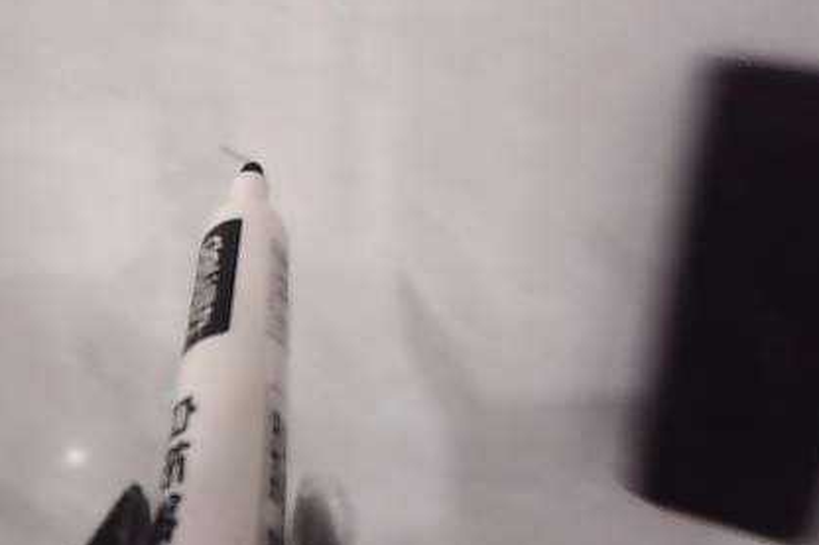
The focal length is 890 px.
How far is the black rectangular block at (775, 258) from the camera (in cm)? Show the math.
Real size: about 12.6 cm
Opposite edges: (719, 524), (816, 68)
Size in the image = sqrt((816 - 719)^2 + (524 - 68)^2) = 466 px
Distance from the camera = focal length * real size / size in the image = 890 * 12.6 / 466 = 24.1 cm
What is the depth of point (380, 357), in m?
0.30
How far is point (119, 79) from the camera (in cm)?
32.3
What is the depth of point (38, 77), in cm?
33.6
